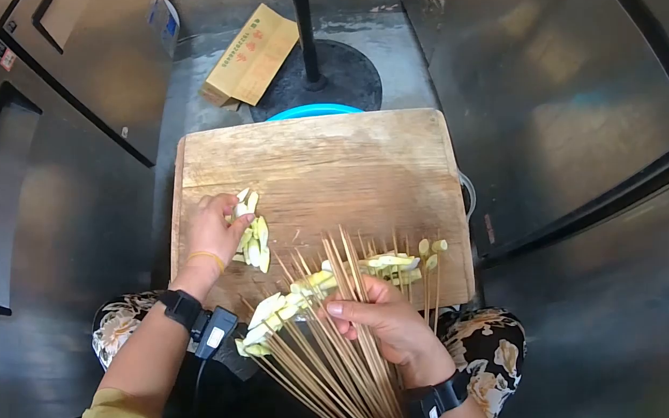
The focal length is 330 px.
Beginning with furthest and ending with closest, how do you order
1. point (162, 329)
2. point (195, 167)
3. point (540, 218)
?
point (195, 167), point (540, 218), point (162, 329)

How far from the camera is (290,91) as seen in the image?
3.234ft

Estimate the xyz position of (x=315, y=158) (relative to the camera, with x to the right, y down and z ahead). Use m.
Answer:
(-0.031, -0.085, 0.544)

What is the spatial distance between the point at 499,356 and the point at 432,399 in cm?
11.0

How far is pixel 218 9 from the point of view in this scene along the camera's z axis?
3.325ft

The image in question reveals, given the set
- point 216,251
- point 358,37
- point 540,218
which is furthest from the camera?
point 358,37

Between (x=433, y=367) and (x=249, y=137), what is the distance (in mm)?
466

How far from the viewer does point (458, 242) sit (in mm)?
517

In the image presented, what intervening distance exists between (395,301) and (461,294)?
204 millimetres

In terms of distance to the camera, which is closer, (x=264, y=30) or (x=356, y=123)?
(x=356, y=123)

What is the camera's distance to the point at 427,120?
1.854 feet

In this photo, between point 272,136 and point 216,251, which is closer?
point 216,251

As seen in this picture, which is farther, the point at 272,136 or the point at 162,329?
the point at 272,136

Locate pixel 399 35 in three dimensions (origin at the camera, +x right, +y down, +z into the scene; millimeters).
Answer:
(265, -671, 1141)

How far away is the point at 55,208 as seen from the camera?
41.9cm

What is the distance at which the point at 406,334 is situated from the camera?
0.310 metres

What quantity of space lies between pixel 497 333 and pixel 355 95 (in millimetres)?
859

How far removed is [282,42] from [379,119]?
57.1 cm

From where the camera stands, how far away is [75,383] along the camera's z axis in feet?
1.192

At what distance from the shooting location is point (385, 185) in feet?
1.757

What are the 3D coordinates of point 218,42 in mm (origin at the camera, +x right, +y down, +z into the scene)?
(-446, -660, 1121)

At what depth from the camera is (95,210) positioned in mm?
496

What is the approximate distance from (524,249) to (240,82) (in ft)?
2.832
